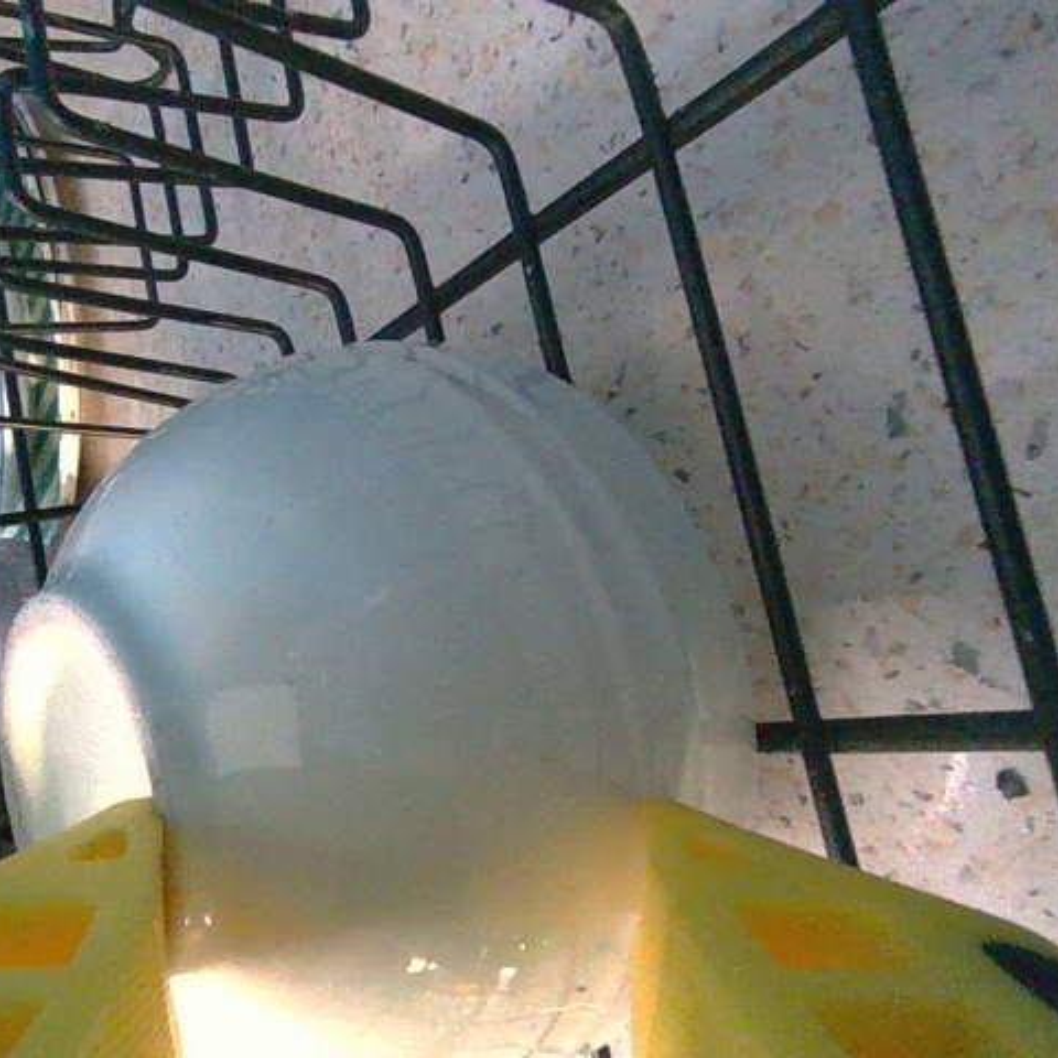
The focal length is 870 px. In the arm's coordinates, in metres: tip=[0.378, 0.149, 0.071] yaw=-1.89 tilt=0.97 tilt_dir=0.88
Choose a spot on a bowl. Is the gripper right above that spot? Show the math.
Bowl: pixel (400, 662)
Where the gripper would land: (414, 858)
Gap right in the picture ~ 0.004 m
Gap up in the picture ~ 0.024 m
Picture right, in the arm's axes = (cos(yaw), sin(yaw)) = (cos(-1.89), sin(-1.89)) = (-0.314, -0.949)
Picture up, in the arm's axes = (-sin(yaw), cos(yaw)) = (0.949, -0.314)
Move = gap right * picture right + gap up * picture up = 0.004 * (-0.314, -0.949) + 0.024 * (0.949, -0.314) = (0.022, -0.011) m
Target = tip + move = (0.378, 0.149) + (0.022, -0.011) = (0.400, 0.138) m
Length of the move = sqrt(0.022**2 + (-0.011)**2) = 0.025 m
Lined up (within 0.02 m)? 0.025 >= 0.02, so no
